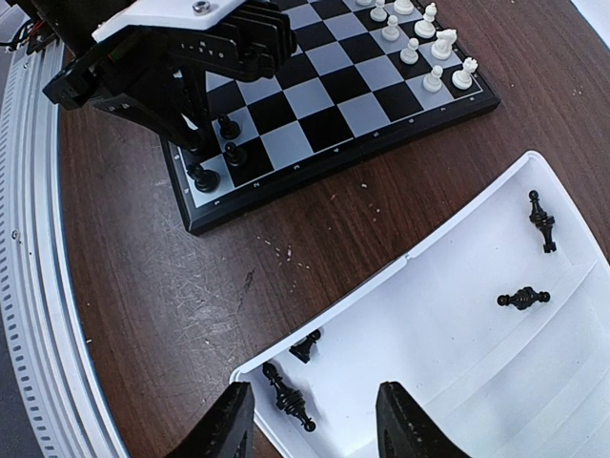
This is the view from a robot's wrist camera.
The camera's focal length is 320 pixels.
Prompt: depth from camera for the spot at pixel (x=551, y=217)
Response: ~20.8cm

Prompt: Compute the norm of the vector from the spot at pixel (x=498, y=171) to the spot at pixel (x=320, y=440).
Response: ~25.3cm

Prompt: how far apart the spot at pixel (x=200, y=192) and the spot at pixel (x=551, y=217)
Response: ~27.5cm

Prompt: I want to know how far the spot at pixel (x=549, y=102) is from the camera.
Response: ~24.9cm

Prompt: Please tell me the depth of the spot at pixel (x=498, y=171) as seen from the camera.
Response: ~23.8cm

Prompt: Give the depth of the spot at pixel (x=200, y=192) relative to the camera.
Response: ~23.2cm

Prompt: Depth ordering question: the spot at pixel (x=501, y=87) in front of the spot at pixel (x=320, y=440) relative to the camera?
Response: no

